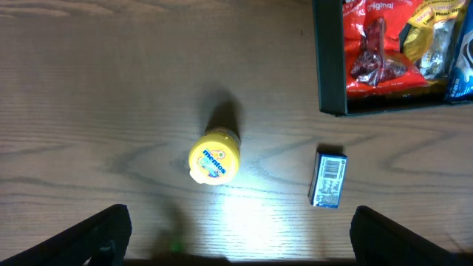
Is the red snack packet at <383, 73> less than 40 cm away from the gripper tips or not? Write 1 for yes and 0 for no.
1
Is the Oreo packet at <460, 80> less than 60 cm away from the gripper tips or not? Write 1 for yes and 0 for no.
1
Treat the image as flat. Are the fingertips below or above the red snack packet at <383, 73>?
below
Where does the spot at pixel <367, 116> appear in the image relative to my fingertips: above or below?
above
